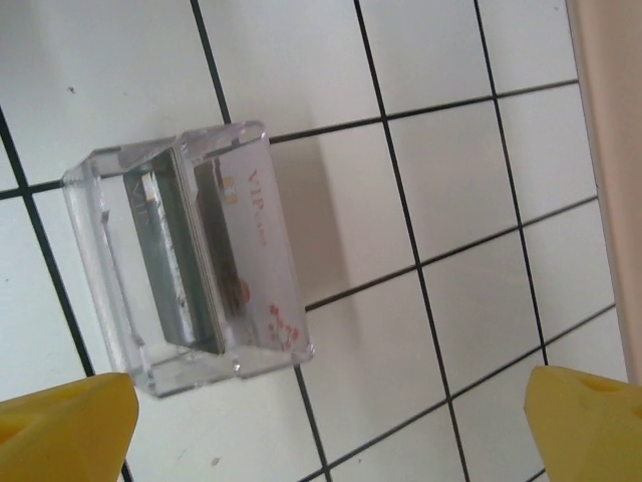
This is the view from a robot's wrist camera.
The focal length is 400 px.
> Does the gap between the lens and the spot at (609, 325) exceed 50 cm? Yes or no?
No.
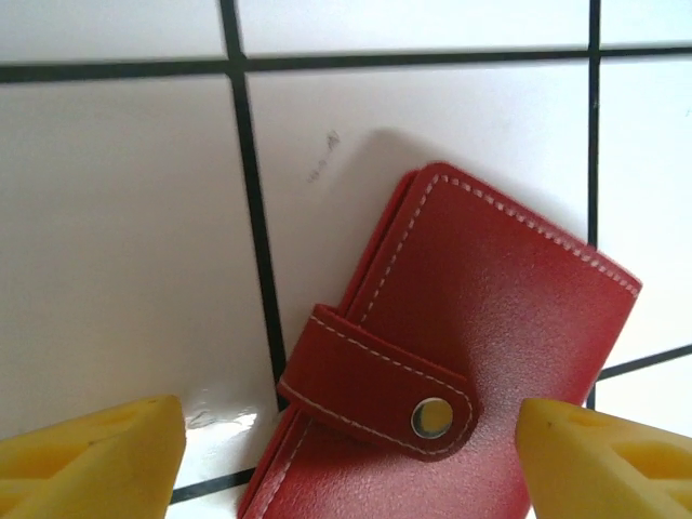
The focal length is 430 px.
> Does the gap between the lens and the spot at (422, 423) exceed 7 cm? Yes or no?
Yes.
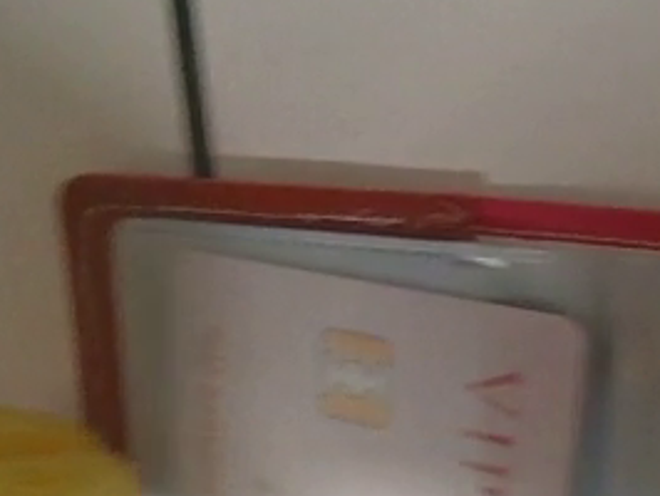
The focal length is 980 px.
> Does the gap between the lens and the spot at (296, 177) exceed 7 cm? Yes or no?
Yes.
